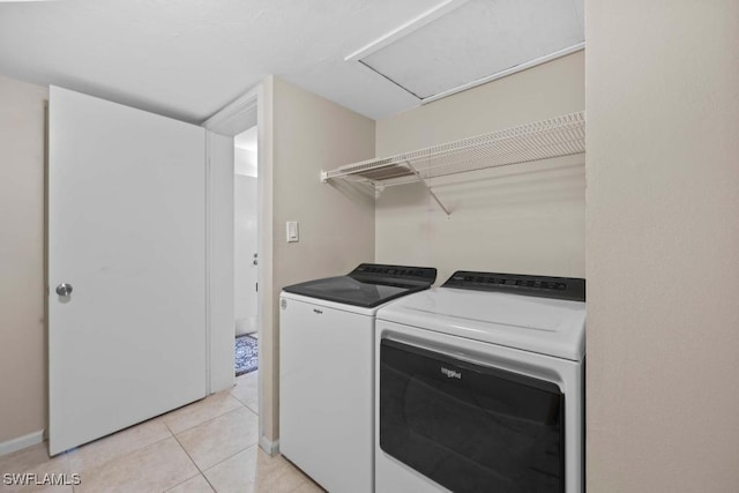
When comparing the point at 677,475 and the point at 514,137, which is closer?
the point at 677,475

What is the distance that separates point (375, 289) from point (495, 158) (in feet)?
3.10

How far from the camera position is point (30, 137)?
1.68 metres

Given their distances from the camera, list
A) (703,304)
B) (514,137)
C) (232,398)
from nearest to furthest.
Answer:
1. (703,304)
2. (514,137)
3. (232,398)

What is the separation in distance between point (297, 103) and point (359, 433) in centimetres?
179

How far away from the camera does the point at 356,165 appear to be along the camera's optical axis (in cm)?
169

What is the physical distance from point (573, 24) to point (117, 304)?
280 centimetres

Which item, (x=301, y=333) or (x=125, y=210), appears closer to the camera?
(x=301, y=333)

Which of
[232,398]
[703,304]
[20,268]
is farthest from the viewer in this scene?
[232,398]

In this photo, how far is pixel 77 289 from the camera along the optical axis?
1.67 meters

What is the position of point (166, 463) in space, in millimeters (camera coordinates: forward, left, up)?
(1562, 1077, -1153)

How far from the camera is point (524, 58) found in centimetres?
147

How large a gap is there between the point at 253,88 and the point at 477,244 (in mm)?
1650

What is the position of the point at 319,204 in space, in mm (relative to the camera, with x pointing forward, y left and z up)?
(1887, 322, 267)

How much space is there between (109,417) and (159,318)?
607 millimetres

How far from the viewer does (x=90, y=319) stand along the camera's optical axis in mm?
1710

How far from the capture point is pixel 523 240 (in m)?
1.58

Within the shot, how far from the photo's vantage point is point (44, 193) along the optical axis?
1.73 meters

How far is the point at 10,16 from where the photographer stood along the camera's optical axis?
117cm

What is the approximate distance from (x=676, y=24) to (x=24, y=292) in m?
2.90

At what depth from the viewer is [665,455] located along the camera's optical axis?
2.04 ft

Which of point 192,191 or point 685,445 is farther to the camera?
point 192,191

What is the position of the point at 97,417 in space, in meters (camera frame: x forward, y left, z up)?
(1.73, 1.60, -1.01)
